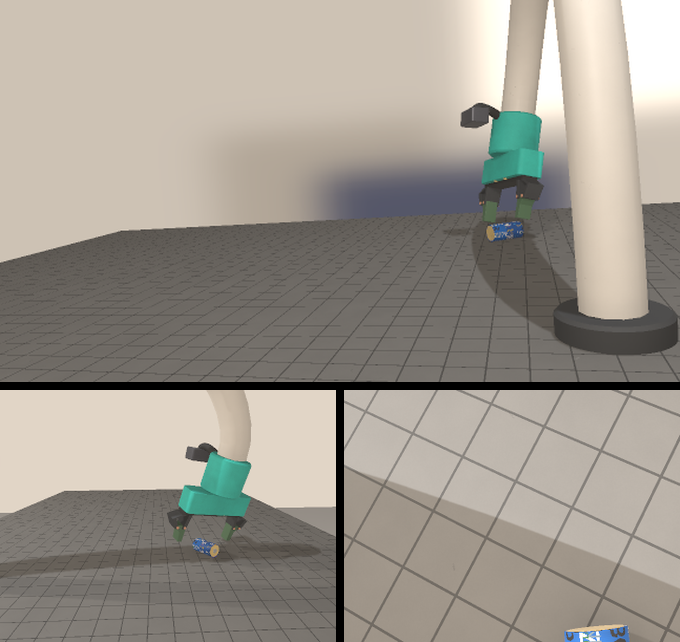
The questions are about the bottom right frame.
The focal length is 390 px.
1. what depth is the spot at column 487, row 464 at
7.7 inches
2. Estimate the distance that separates the spot at column 464, row 392 and the spot at column 541, row 595.
4.4 inches
3. What's the length of the vector from the spot at column 487, row 464 to the spot at column 400, row 415?
2.2 inches
